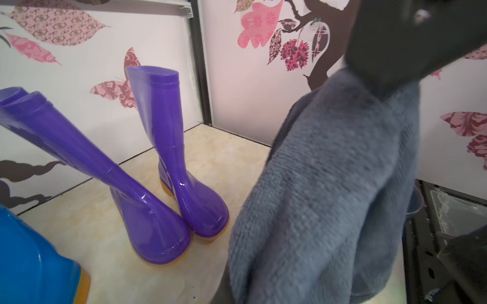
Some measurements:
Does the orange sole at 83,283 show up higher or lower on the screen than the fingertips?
lower

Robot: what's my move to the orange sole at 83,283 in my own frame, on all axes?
left 10 in, down 8 in and forward 3 in

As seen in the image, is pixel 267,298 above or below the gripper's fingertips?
below

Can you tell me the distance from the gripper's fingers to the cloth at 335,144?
3 in

